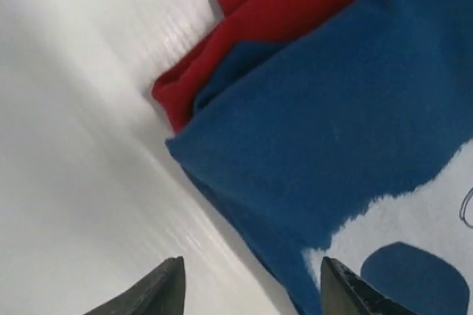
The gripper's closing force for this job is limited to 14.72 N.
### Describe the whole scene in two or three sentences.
Folded or bunched cloth lies on a smooth, pale surface. Most of it is dark blue with a white patterned area at the lower right, and some red material shows near the top. Two dark gripper fingers reach in from the bottom edge.

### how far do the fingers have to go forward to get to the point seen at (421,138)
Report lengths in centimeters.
6.9

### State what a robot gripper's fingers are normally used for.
Grasping and holding objects

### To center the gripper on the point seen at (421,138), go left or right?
right

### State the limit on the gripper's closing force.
14.72 N

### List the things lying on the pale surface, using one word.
Fabric

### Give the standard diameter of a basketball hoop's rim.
18 inches (about 46 cm)

